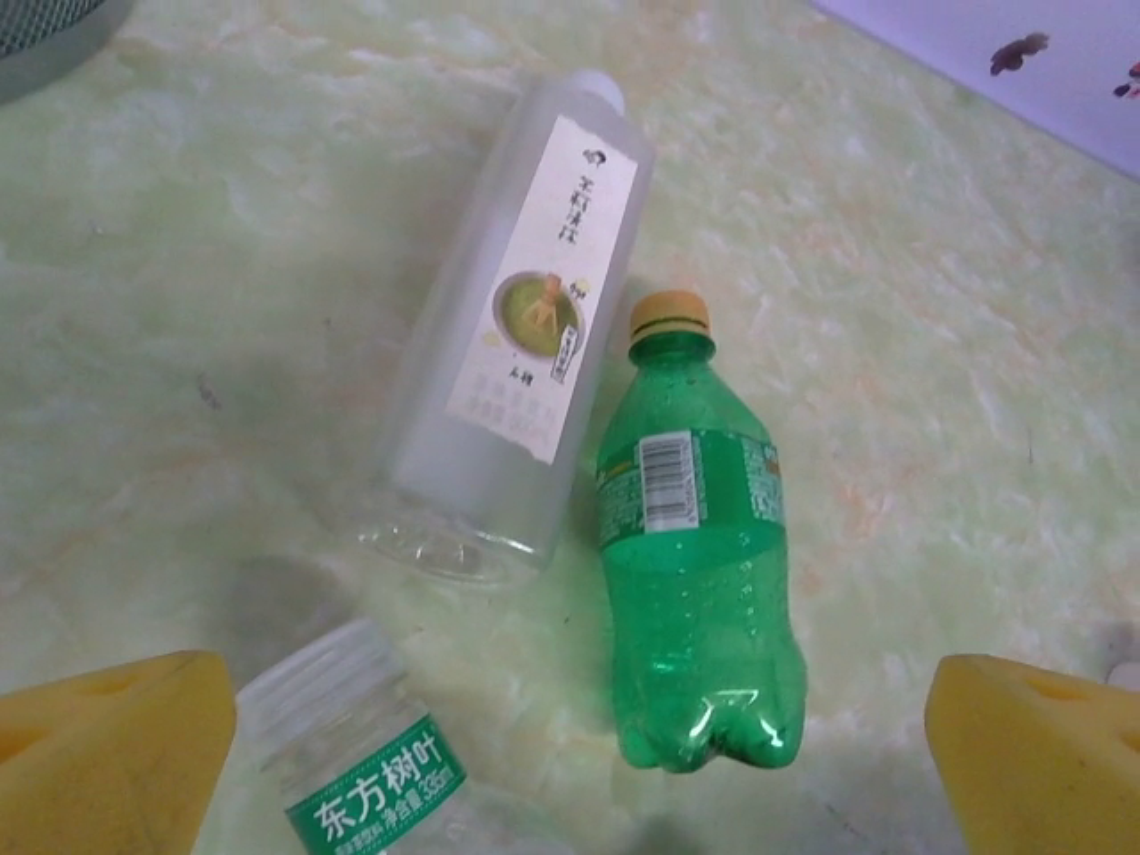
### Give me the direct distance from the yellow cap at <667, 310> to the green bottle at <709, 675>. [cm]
My estimate is 12.8 cm.

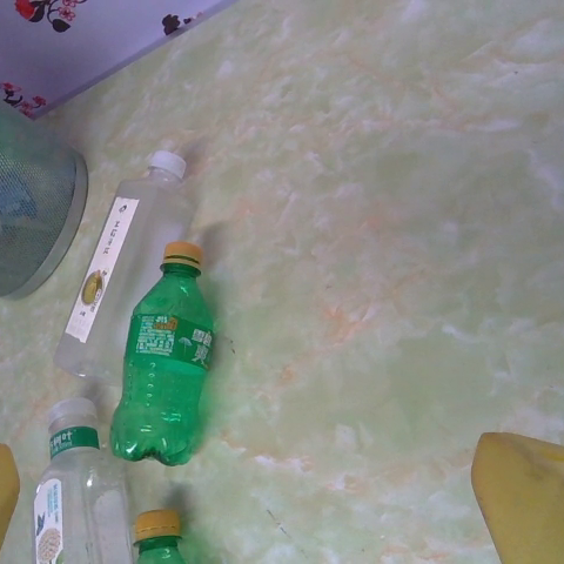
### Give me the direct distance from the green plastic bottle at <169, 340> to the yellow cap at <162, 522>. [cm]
My estimate is 12.0 cm.

